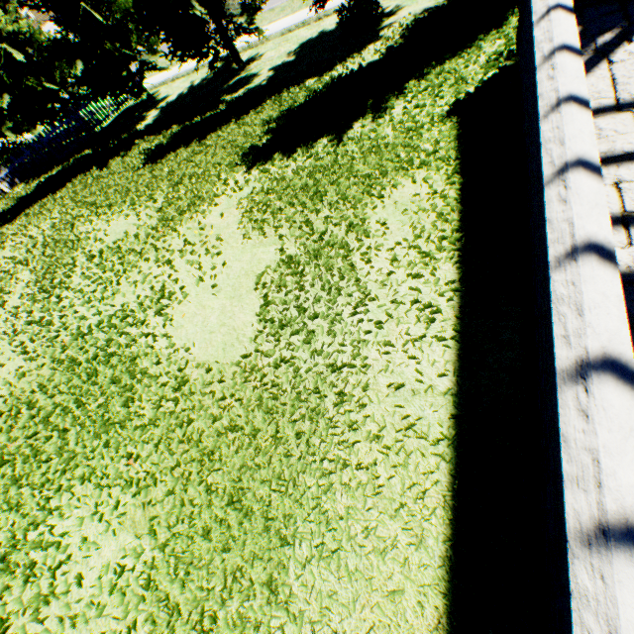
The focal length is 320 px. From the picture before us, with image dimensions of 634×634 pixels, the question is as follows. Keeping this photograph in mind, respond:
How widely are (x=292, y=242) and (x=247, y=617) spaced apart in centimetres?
431

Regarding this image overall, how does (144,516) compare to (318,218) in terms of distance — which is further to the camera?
(318,218)

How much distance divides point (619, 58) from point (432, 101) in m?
2.55

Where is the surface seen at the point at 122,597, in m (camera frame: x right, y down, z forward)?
(-1.85, 2.67, 3.01)

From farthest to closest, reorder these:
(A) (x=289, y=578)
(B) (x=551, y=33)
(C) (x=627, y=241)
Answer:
(B) (x=551, y=33)
(C) (x=627, y=241)
(A) (x=289, y=578)

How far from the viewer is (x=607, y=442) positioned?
1578 mm

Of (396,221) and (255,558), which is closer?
(255,558)

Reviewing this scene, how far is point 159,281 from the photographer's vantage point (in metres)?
5.65

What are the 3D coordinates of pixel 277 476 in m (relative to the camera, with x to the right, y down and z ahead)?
(-0.37, 1.53, 3.04)

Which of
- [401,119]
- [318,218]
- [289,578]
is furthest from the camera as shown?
[401,119]

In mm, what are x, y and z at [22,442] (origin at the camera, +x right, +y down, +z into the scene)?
(-4423, 1881, 4758)

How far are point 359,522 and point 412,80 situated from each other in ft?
25.5

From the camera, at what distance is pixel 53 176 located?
1293cm

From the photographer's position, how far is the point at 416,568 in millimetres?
2350

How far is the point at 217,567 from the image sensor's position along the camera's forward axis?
2.83m

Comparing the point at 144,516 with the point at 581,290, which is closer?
the point at 581,290

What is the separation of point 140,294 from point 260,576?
4.74m

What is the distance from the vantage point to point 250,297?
458 cm

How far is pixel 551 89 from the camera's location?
2.86 m

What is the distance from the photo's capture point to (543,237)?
254 centimetres

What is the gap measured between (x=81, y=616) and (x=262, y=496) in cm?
215

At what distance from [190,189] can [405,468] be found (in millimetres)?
7170

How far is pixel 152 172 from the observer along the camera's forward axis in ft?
29.4
